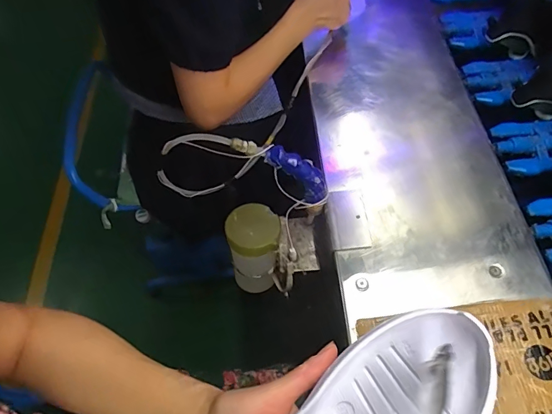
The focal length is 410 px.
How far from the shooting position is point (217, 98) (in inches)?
23.07

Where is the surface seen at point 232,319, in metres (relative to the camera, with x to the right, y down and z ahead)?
(-0.136, 0.357, 1.311)

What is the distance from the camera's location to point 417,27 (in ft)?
2.35

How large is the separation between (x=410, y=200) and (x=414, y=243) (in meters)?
0.06

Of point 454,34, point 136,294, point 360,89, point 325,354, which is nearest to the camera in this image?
point 325,354

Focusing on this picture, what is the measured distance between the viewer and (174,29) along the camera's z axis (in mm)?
661

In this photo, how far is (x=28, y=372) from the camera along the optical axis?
1.197ft

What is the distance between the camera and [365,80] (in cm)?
64.8

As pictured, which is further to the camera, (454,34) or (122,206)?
(122,206)

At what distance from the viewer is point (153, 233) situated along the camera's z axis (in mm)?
1056

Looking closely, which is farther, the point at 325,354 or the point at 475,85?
the point at 475,85

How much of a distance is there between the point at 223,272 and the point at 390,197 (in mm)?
746

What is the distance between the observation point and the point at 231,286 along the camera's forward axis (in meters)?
1.29

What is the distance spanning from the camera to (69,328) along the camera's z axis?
385 mm

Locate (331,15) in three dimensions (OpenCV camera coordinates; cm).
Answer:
(8.6, -29.6, 64.0)

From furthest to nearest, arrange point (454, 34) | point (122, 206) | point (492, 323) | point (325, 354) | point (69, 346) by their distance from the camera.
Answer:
1. point (122, 206)
2. point (454, 34)
3. point (492, 323)
4. point (69, 346)
5. point (325, 354)

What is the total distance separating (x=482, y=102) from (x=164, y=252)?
32.26 inches

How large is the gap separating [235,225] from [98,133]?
3.602 ft

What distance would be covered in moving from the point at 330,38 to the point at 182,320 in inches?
38.40

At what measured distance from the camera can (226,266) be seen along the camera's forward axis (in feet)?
3.84

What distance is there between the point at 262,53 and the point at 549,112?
0.45 metres

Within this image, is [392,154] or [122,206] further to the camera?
[122,206]

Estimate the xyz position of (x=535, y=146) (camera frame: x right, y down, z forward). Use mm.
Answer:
(373, -87, 595)
